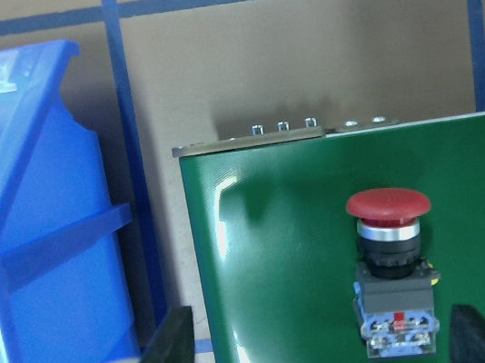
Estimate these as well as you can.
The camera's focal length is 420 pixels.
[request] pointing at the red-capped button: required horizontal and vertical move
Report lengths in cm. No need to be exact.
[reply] 3 cm right and 3 cm up, roughly.
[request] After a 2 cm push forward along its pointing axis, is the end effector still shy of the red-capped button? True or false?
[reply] true
